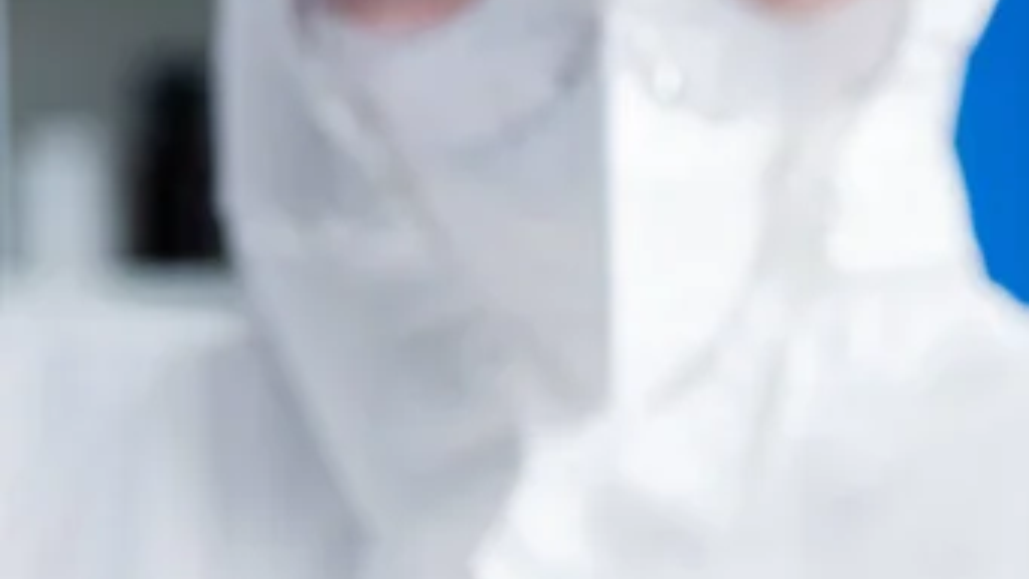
Depth estimate for the white face mask seen at (608, 158), please.
A. 215.8 cm B. 113.9 cm C. 409.1 cm
B
Please report the distance between the lens and the point at (378, 324).
A. 121.1 cm B. 221.4 cm
A
Find the distance between the point at (873, 170) and the camera.
A. 421.4 cm B. 228.3 cm C. 123.7 cm
C
From this vantage point, how far off is the point at (641, 170)?
A. 26.9 cm B. 115.0 cm C. 55.6 cm
B
Give me the direct distance from the white face mask seen at (608, 158) to the point at (858, 514).
A. 12.3 cm B. 6.4 cm
A
